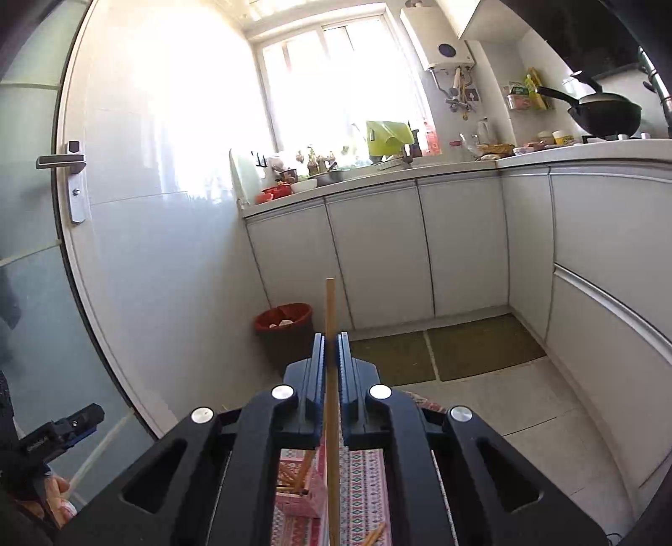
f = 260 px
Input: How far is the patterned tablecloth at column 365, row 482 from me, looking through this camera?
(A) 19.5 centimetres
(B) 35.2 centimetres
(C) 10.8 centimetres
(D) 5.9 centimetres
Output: (B)
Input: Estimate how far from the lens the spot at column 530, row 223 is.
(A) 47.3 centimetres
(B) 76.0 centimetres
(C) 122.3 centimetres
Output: (B)
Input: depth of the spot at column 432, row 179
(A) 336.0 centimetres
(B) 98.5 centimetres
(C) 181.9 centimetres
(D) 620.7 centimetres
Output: (B)
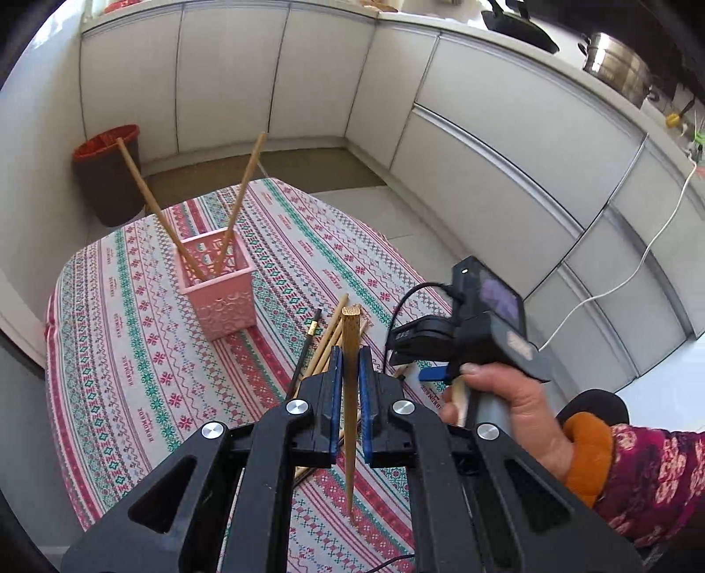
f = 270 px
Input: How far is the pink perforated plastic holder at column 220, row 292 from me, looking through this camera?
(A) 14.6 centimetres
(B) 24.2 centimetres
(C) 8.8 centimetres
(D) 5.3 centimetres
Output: (B)
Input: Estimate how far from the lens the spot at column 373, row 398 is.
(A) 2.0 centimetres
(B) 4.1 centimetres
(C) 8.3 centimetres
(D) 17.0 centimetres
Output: (C)
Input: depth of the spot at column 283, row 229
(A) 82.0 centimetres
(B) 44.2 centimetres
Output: (B)
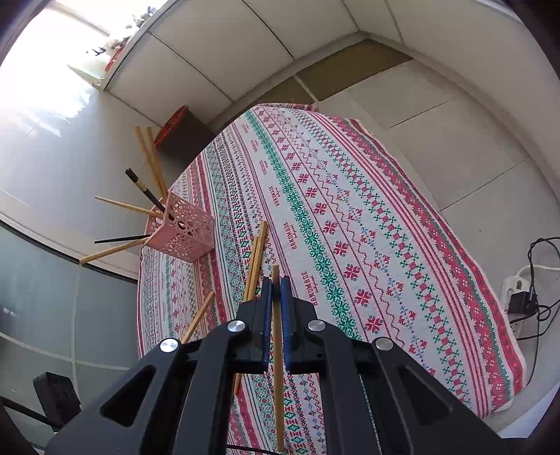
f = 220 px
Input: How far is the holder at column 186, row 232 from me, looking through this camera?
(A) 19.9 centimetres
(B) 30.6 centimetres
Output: (B)
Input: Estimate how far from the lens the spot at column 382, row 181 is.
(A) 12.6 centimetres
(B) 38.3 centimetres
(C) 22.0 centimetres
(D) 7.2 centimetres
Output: (C)
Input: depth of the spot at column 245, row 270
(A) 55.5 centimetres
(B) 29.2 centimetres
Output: (B)
